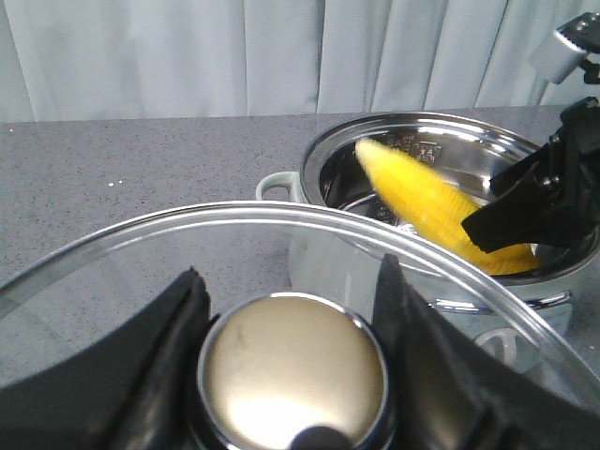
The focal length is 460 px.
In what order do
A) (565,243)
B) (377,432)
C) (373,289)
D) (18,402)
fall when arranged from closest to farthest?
1. (18,402)
2. (377,432)
3. (373,289)
4. (565,243)

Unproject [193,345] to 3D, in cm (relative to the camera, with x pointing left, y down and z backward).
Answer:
(2.4, 3.2, -10.4)

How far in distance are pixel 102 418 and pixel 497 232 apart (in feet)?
0.964

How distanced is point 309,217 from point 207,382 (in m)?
0.118

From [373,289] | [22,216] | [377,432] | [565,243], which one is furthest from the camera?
[22,216]

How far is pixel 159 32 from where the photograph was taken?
65.3 centimetres

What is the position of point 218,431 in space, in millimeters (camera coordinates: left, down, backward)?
(15, 42, -86)

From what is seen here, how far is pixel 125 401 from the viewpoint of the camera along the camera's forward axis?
0.228 ft

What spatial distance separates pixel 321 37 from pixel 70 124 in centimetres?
40.0

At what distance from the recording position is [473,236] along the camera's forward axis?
12.71 inches

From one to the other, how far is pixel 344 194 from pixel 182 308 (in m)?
0.357

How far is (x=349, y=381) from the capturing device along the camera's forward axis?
9.5cm

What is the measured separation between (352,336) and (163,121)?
0.682m

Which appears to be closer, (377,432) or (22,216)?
(377,432)

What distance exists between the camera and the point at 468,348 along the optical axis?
8.8 centimetres

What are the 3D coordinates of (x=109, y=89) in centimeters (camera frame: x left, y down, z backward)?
(28.6, -17.1, -69.0)

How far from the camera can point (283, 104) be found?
74.7cm

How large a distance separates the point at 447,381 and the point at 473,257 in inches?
11.38

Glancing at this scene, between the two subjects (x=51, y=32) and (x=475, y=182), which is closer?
(x=475, y=182)

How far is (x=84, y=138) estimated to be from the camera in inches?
26.41

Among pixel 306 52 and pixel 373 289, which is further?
pixel 306 52

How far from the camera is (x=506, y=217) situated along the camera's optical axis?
0.995 feet

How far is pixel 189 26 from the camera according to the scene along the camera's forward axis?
654 millimetres
